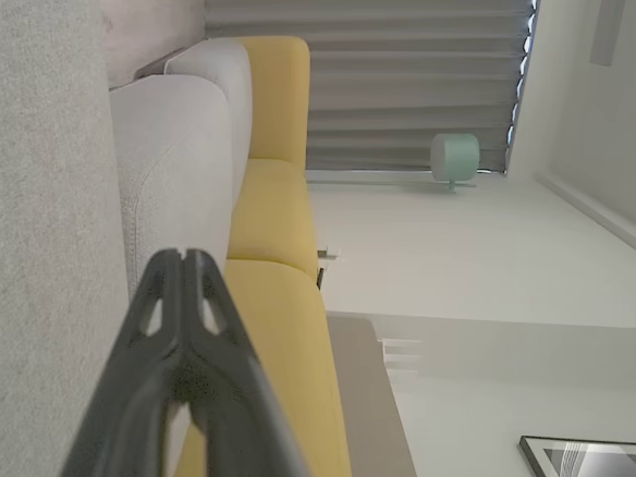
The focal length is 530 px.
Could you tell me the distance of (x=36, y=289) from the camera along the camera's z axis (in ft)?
0.772

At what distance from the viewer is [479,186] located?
147.39 inches

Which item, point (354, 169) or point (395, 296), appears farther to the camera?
point (354, 169)

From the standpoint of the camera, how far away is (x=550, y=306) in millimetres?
2322

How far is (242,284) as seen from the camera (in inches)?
63.38

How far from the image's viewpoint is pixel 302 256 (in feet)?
6.202

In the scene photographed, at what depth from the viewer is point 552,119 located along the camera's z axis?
3.814 m

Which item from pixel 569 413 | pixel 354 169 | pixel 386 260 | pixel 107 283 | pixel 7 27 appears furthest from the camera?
pixel 354 169

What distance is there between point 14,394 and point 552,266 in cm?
271.8

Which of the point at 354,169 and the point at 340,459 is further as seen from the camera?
the point at 354,169

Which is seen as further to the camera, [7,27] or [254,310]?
[254,310]

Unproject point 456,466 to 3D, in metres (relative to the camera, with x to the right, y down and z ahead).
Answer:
(0.422, 0.718, 1.836)

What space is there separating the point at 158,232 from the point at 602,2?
11.771ft

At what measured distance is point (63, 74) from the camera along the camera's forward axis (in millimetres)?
273

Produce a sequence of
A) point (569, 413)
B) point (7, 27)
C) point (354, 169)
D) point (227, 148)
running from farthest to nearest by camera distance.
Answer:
1. point (354, 169)
2. point (569, 413)
3. point (227, 148)
4. point (7, 27)

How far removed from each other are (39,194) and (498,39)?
12.516ft

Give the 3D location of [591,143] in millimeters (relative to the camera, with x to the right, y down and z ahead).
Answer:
(1549, -560, 3521)

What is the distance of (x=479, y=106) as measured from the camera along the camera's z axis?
378.8 centimetres

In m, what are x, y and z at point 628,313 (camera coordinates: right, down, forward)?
(1.141, 0.279, 2.326)

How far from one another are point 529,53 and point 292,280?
270.3 centimetres

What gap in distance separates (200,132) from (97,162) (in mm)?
709

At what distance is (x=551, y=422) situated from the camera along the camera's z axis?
2.096 meters

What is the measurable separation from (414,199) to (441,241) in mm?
626
